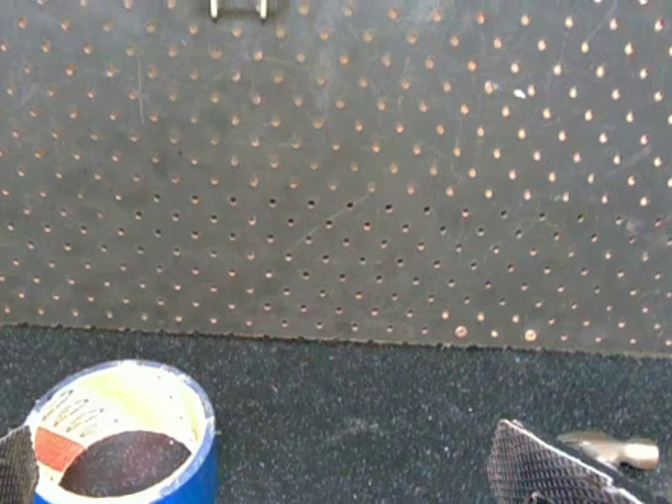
- Should the TCP slide left or right to align with the tape roll at (125, 447)? Reply in plain English.
- In this image, the tape roll at (125, 447) sits on the gripper's left.
- Where does the tape roll at (125, 447) lie vertically with respect to the gripper's line of approach, according to the wrist camera? Give it in meters. Reply in plain English.
- The up/down offset of the tape roll at (125, 447) from the tool axis, in the gripper frame, is 0.145 meters down.
- Determine the axial distance between the fingertips and the tape roll at (125, 447). Give it in meters. Reply in plain English.
- The approach depth from the fingertips to the tape roll at (125, 447) is about 0.128 meters.
